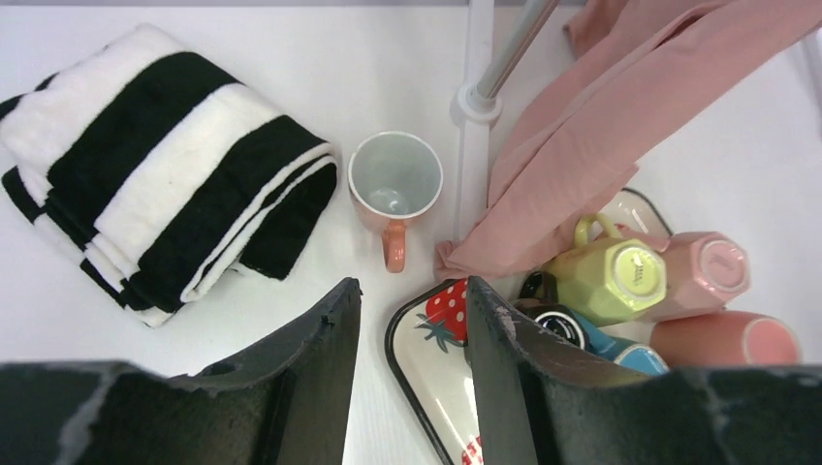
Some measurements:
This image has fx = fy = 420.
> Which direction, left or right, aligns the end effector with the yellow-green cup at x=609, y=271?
right
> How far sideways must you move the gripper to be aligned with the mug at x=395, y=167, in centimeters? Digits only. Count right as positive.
-1.8
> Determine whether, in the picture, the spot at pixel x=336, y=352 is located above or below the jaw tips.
below
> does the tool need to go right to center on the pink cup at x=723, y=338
yes
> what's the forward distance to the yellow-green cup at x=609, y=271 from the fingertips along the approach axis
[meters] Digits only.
0.114
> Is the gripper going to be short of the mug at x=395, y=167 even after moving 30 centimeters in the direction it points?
no
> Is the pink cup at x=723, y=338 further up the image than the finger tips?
no
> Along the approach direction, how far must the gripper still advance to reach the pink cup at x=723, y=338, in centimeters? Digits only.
8.1
